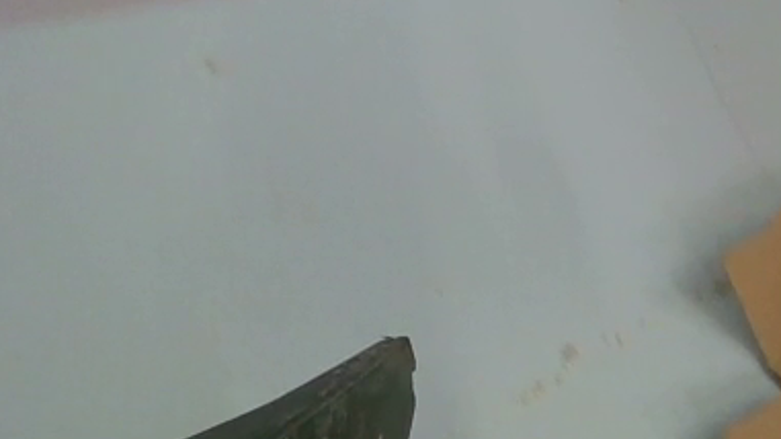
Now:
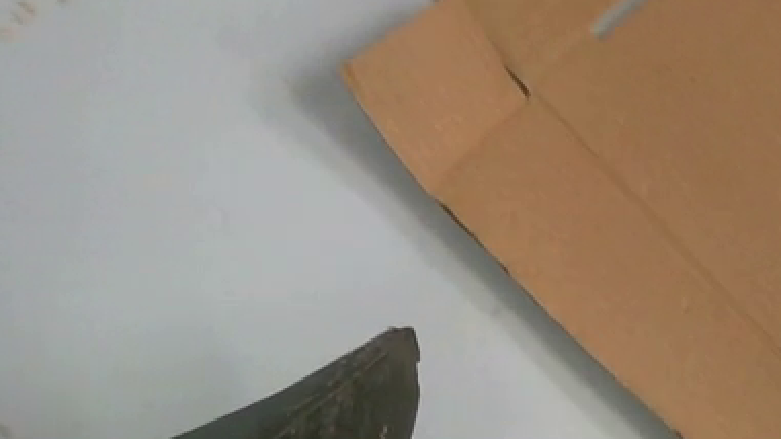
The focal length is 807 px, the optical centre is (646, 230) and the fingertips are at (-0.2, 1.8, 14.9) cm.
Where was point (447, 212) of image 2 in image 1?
out of view
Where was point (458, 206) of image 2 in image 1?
out of view
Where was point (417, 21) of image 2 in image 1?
[772, 406]
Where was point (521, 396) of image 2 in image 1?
out of view
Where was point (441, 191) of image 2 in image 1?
out of view
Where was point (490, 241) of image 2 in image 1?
out of view
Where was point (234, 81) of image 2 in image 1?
out of view
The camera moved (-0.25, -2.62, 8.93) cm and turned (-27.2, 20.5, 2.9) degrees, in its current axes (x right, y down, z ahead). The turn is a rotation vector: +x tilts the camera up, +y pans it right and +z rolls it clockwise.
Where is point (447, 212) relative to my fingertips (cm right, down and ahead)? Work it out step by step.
In image 1: out of view, so can't triangulate
Estimated depth ≈ 22.4 cm
Right of the camera = (x − centre x) × depth ÷ focal length = (447 − 646) × 22.4 ÷ 807 = -5.5 cm
Down from the camera = (y − centre y) × depth ÷ focal length = (212 − 230) × 22.4 ÷ 807 = -0.5 cm
Offset = (right, down, depth) − fingertips = (-5.5, -0.5, 22.4) − (-0.2, 1.8, 14.9) = (-5.3, -2.3, 7.5) cm
If I closed now, would that point be between the fingertips? no
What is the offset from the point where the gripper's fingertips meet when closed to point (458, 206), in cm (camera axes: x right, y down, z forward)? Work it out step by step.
In image 1: out of view, so can't triangulate
Estimated depth ≈ 22.6 cm
Right of the camera = (x − centre x) × depth ÷ focal length = (458 − 646) × 22.6 ÷ 807 = -5.3 cm
Down from the camera = (y − centre y) × depth ÷ focal length = (206 − 230) × 22.6 ÷ 807 = -0.7 cm
Offset = (right, down, depth) − fingertips = (-5.3, -0.7, 22.6) − (-0.2, 1.8, 14.9) = (-5.1, -2.5, 7.7) cm
If I closed now, would that point be between the fingertips? no
